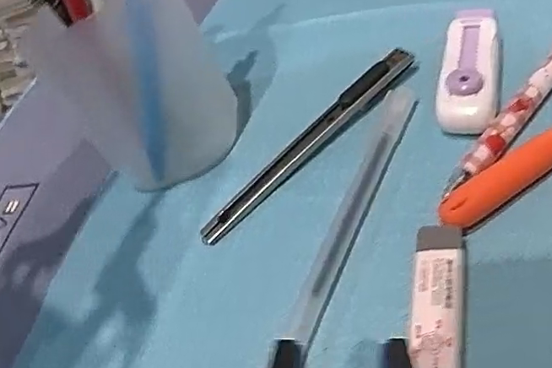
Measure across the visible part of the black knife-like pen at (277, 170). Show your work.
Actual span ≈ 12.6 cm
Endpoints: (202, 240), (408, 52)
Span in the image = √((408 − 202)² + (240 − 52)²) = 279 px
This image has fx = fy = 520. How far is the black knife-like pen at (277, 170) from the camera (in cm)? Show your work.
Depth = focal length × actual span / span in the image = 520 × 12.6 / 279 = 23.5 cm
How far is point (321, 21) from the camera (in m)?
0.29
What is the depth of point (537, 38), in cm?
22.9
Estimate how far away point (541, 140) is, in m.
0.18
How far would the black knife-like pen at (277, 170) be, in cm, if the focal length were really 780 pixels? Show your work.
Depth = focal length × actual span / span in the image = 780 × 12.6 / 279 = 35.2 cm
